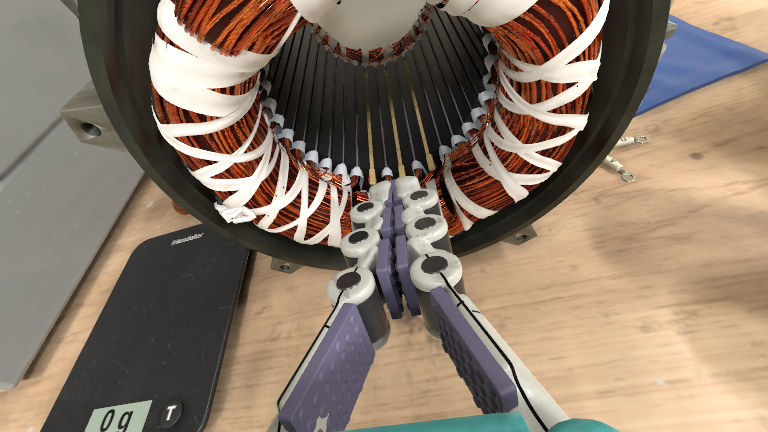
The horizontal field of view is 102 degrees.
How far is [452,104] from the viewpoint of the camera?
233 millimetres

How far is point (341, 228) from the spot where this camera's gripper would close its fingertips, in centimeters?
6.9

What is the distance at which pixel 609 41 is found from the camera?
0.141 m

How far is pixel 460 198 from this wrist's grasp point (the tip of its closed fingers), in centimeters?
6.4

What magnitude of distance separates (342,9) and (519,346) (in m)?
0.528

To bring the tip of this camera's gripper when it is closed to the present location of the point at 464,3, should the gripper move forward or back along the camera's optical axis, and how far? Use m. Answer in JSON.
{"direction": "back", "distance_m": 0.044}

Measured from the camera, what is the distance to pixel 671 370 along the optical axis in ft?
0.583

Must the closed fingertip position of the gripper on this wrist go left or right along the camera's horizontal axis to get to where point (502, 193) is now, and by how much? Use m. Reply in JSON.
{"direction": "right", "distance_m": 0.064}

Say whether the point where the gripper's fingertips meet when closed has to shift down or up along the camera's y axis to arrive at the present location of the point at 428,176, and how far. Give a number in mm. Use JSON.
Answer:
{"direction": "up", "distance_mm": 27}

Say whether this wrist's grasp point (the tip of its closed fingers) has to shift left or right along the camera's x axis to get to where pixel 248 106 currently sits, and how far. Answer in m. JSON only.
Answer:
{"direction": "left", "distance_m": 0.068}

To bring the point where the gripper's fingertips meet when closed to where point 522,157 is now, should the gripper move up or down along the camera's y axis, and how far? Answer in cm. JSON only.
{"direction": "up", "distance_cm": 3.0}

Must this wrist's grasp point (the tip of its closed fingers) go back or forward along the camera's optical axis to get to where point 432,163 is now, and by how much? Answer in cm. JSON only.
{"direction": "forward", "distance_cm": 7.7}

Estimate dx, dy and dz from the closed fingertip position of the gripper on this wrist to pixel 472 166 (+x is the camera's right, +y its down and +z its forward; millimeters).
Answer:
(49, -30, 50)

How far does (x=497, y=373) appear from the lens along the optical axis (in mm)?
60

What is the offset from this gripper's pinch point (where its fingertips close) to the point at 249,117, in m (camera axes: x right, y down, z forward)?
(-0.071, -0.046, 0.001)

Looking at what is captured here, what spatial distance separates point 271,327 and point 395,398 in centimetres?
12.6

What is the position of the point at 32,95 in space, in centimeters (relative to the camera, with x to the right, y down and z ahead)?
(-42.1, -14.4, 37.8)

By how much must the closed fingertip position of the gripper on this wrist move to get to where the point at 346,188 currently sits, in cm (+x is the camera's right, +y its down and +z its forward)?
(-3.3, -1.8, 7.3)

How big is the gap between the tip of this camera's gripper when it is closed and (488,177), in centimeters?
7.1

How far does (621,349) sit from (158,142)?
0.280 metres
